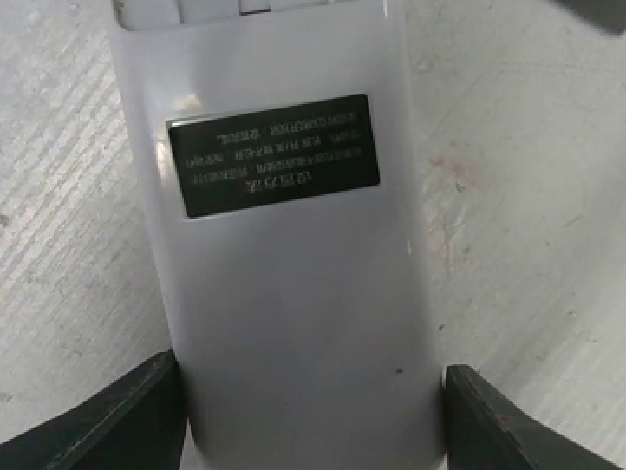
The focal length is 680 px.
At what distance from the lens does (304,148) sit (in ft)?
0.417

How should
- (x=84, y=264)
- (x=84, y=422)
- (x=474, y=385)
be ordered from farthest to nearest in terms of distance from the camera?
(x=84, y=264), (x=474, y=385), (x=84, y=422)

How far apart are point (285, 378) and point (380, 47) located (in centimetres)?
6.5

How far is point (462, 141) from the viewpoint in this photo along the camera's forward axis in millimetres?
150

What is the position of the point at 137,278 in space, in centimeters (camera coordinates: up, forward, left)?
(-1.0, 14.9, 3.8)

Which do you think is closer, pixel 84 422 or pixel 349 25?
pixel 84 422

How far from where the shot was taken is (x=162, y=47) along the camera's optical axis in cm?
12.4

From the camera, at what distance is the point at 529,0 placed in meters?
0.146

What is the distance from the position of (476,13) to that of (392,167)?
0.042 metres

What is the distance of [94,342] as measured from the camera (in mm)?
150

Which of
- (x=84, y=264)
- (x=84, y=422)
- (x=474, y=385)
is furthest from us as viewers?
(x=84, y=264)

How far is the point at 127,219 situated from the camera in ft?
0.480

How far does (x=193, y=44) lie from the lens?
124 mm

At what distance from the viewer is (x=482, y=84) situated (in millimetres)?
149

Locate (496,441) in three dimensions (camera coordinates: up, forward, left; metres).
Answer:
(-0.029, 0.094, -0.026)

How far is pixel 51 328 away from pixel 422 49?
0.099 m

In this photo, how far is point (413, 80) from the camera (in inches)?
5.79

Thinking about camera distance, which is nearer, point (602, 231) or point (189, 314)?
point (189, 314)

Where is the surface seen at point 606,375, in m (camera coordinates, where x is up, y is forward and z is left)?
(-0.035, 0.164, -0.073)

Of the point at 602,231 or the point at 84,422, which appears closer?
the point at 84,422

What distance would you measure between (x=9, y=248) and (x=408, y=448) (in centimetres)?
9.3

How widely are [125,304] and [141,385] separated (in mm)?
31

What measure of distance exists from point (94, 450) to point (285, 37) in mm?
76
